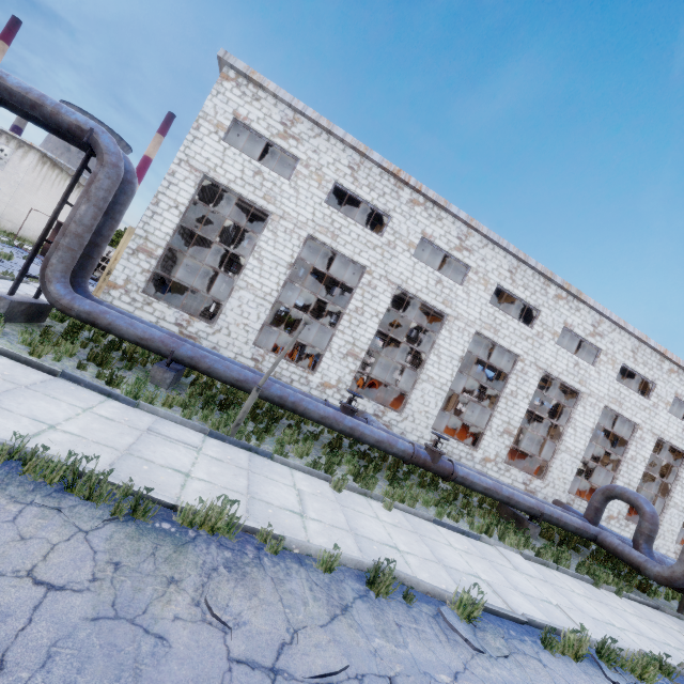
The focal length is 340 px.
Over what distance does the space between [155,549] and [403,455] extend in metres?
8.36

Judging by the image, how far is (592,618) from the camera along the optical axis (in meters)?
7.59

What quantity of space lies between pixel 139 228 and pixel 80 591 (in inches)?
506

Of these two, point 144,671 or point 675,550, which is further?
point 675,550

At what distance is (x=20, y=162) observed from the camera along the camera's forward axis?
29047 mm

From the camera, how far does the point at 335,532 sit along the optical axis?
19.1 feet

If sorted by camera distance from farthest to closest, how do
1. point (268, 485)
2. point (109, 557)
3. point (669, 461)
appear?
point (669, 461) > point (268, 485) > point (109, 557)

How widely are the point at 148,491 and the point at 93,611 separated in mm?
1333

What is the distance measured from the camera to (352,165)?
571 inches

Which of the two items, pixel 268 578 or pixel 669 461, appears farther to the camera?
pixel 669 461

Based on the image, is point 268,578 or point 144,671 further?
point 268,578

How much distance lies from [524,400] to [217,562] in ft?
56.0

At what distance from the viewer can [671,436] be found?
19828mm

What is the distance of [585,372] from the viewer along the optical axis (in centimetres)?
1806

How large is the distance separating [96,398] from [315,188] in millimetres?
11248

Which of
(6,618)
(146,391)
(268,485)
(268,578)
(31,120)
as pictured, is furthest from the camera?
(31,120)

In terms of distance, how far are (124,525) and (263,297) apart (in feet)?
35.6

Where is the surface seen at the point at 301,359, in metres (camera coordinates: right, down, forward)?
(-3.84, 1.69, 32.78)

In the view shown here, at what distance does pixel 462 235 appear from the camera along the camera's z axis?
52.2 feet

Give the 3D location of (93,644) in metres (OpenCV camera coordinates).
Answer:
(-1.80, 2.19, 2.47)

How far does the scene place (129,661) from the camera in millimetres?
2482

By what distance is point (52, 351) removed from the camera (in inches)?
311

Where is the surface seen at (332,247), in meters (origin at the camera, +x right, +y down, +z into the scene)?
(-0.38, -4.00, 14.47)
